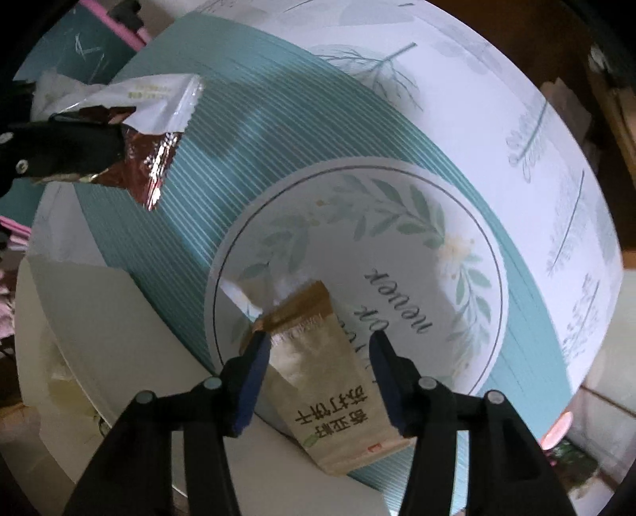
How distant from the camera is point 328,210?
0.134 m

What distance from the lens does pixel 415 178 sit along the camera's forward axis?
13.2cm

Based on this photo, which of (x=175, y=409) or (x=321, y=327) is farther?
(x=321, y=327)

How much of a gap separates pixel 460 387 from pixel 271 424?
5.33 inches

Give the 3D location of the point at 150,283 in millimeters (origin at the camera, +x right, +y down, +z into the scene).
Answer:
(-117, 7, 140)

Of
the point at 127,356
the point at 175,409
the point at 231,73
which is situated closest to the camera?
the point at 175,409

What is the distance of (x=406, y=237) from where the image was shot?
0.134m

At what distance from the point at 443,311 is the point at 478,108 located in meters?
0.160

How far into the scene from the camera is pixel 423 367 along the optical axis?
13.8 cm

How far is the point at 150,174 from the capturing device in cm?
6.7

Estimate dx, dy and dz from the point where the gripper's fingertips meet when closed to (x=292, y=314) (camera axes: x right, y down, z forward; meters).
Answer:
(-0.015, -0.014, 0.002)

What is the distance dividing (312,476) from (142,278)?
177 mm

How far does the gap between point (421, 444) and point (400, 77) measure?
0.207m

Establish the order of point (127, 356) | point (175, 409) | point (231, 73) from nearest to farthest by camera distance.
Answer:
point (175, 409)
point (127, 356)
point (231, 73)

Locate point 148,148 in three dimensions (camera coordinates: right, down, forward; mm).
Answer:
(-59, -43, 60)

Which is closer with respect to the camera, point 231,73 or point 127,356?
point 127,356

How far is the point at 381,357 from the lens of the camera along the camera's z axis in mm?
96

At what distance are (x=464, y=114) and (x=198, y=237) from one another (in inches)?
8.14

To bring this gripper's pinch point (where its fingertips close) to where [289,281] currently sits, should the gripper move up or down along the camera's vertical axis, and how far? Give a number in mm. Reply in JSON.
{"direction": "up", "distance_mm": 32}

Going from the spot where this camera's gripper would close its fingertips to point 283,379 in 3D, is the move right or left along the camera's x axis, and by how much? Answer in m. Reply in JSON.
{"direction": "left", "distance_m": 0.022}

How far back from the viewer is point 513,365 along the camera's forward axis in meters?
0.137

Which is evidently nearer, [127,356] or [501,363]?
[127,356]

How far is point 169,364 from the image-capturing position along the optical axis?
11.1cm

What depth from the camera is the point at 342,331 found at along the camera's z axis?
12.9 centimetres

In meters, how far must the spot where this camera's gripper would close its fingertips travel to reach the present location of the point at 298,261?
0.045

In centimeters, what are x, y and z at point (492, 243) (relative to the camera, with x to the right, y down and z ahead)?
(11.7, -2.0, 13.2)

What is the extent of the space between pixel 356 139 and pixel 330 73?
0.201ft
